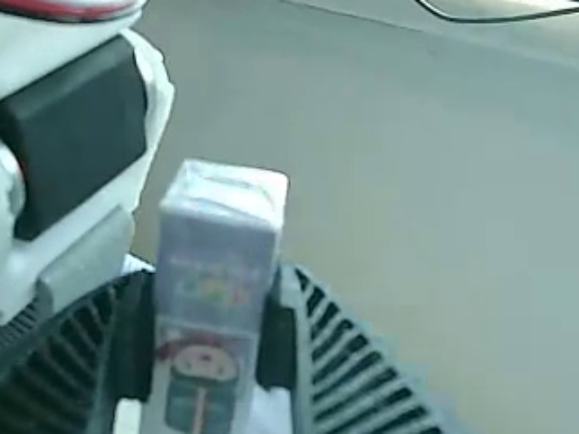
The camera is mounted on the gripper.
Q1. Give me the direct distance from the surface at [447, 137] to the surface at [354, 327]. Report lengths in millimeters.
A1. 371 millimeters

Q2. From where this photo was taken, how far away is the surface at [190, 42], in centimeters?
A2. 58.0 centimeters

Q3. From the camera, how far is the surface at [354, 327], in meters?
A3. 0.113 meters

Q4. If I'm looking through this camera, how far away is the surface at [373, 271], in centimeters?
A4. 51.3 centimeters

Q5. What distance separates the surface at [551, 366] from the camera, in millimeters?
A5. 454 millimeters

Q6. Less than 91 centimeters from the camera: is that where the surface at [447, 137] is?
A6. Yes

